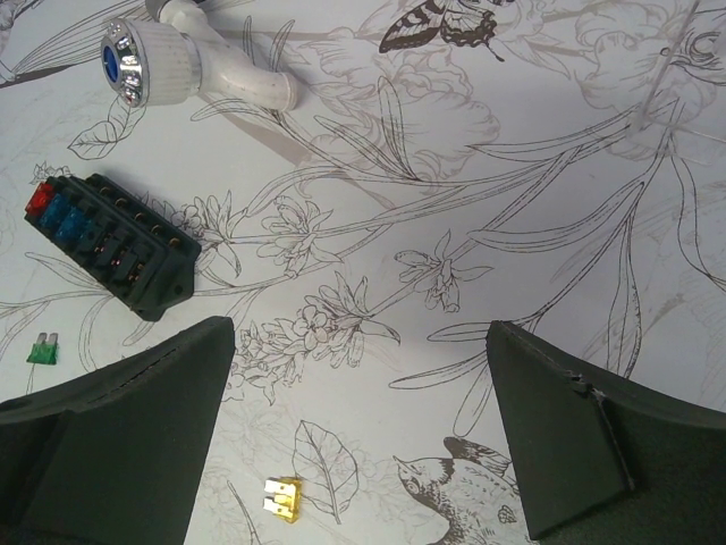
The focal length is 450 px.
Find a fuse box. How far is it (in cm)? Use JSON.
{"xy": [111, 243], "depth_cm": 23.8}
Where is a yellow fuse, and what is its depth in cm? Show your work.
Position in the image: (281, 500)
Endpoints: (281, 517), (284, 476)
Size in pixels = √((284 - 281)² + (517 - 476)²) = 41 px
True size ≈ 1.9 cm
Depth = focal length · true size / size in pixels = 450 · 1.9 / 41 = 20.9 cm
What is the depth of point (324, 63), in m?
0.250
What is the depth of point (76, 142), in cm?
29.5
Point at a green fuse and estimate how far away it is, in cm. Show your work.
Position in the image: (43, 349)
Endpoints: (41, 333), (41, 363)
Size in pixels = 363 - 333 = 30 px
True size ≈ 2.0 cm
Depth = focal length · true size / size in pixels = 450 · 2.0 / 30 = 30.0 cm
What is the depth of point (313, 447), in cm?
22.1
